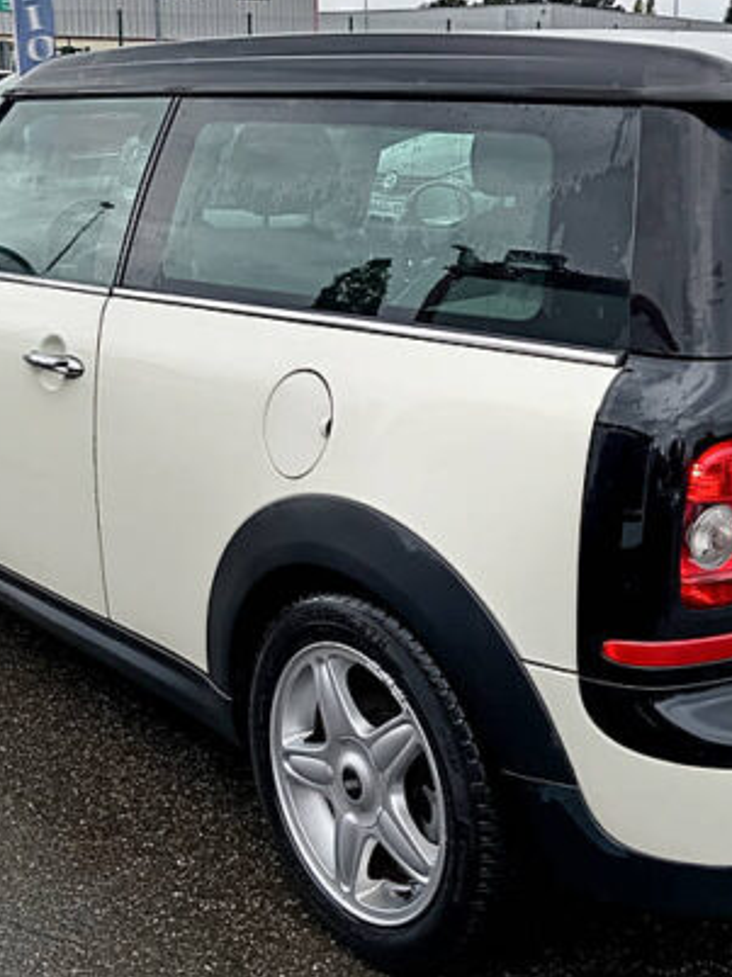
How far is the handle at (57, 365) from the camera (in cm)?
271.2
